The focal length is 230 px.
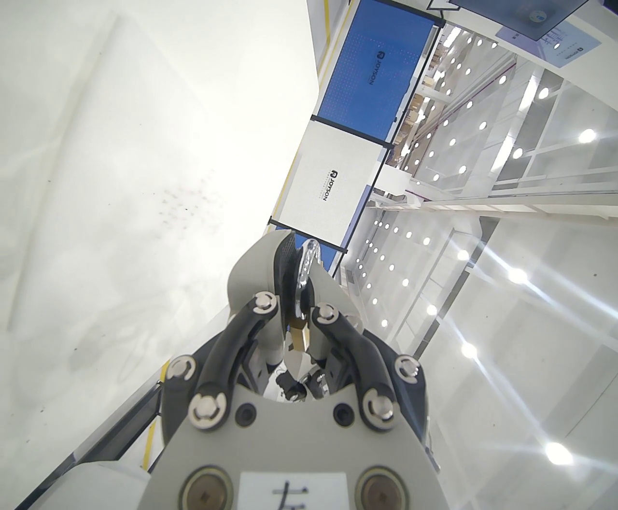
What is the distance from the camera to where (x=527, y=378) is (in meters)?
5.896

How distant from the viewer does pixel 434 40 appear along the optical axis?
232.5 centimetres

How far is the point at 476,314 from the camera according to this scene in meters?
7.953

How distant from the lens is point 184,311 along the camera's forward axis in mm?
374

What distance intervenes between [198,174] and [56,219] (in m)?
0.136

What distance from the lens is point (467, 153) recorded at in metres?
9.199

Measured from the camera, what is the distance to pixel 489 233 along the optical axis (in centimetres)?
844.2

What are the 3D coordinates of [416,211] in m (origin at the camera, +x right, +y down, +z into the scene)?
(5.821, -2.208, 11.556)

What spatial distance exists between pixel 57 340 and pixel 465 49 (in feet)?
41.759

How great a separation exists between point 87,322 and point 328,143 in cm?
304.2

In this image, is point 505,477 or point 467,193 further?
point 467,193

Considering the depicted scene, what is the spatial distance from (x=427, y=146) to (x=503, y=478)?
42.129 feet

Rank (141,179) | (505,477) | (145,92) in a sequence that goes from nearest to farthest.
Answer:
(145,92) → (141,179) → (505,477)

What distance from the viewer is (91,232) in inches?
6.20

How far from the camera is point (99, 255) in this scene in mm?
172

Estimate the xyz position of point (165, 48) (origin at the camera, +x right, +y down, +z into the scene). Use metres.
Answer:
(-0.093, -0.141, 0.147)

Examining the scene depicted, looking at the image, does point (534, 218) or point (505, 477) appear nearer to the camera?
point (505, 477)

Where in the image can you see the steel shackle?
[306,271]
